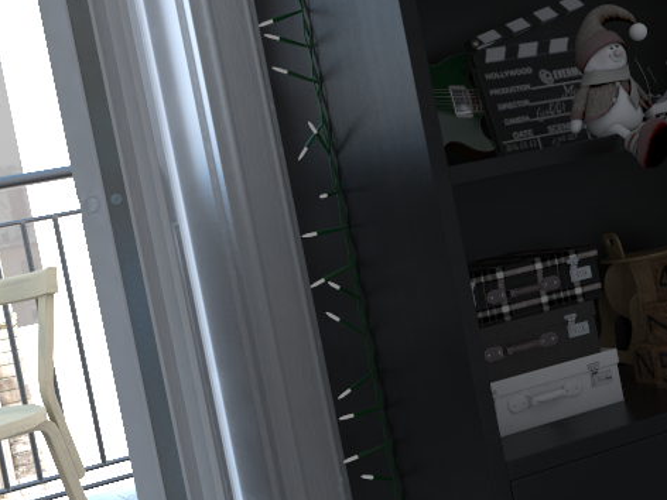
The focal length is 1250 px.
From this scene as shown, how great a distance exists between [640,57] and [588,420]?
24.8 inches

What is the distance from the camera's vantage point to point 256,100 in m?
1.57

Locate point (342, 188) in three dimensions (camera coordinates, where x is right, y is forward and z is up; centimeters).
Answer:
(1, 143, 7)

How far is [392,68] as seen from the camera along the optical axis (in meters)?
1.28

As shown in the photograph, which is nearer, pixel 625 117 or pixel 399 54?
pixel 399 54

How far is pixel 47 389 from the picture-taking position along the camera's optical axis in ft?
8.52

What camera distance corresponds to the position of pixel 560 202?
1727mm

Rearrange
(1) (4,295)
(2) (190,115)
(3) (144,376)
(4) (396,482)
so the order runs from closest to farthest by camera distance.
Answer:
(3) (144,376) → (4) (396,482) → (2) (190,115) → (1) (4,295)

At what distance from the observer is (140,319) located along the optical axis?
1.08m

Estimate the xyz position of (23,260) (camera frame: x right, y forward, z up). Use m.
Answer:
(-10.98, 43.86, -0.38)

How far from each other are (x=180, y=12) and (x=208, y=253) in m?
0.31

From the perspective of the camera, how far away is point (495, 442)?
1.27 metres

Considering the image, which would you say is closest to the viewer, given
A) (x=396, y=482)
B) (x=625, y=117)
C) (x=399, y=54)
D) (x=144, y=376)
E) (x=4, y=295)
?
(x=144, y=376)

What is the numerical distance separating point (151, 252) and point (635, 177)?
914mm

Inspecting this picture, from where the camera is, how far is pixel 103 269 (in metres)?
1.10

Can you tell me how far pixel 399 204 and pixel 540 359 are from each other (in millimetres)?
257

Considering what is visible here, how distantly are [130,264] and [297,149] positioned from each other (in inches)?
18.9

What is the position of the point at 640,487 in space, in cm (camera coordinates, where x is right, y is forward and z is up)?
(32, 134, -25)

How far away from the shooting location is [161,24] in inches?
63.5

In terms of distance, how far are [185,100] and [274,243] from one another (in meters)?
0.22

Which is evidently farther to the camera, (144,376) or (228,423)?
(228,423)

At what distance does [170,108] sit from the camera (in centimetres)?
164

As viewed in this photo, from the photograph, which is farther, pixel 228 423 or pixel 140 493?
pixel 228 423
